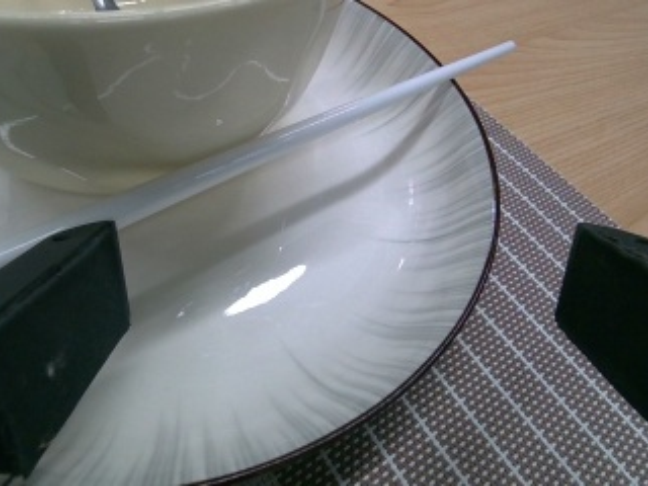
(1) In this picture, how far from the camera is the spot at (x=41, y=282)?
Solution: 6.3 cm.
(2) Need the closer of the plate at (x=308, y=304) and the bowl at (x=88, y=79) to the camera.
Solution: The bowl.
(3) whether the spot at (x=246, y=189) is farther from the viewer than the spot at (x=35, y=49)
Reply YES or NO.
Solution: YES.
